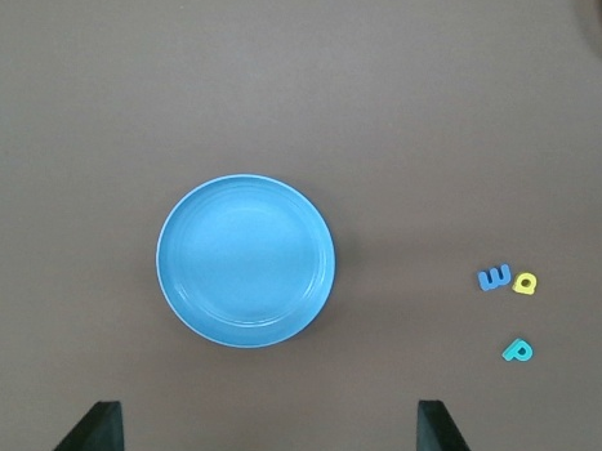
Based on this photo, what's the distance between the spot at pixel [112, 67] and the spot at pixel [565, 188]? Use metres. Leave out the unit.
0.528
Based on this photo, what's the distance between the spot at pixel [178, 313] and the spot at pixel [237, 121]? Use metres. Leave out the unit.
0.225
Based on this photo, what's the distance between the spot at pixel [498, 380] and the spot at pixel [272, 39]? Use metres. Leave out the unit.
0.484
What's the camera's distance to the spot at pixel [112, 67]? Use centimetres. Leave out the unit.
54.2
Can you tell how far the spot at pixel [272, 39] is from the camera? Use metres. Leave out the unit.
0.541
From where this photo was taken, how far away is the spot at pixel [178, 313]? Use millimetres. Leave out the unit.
564
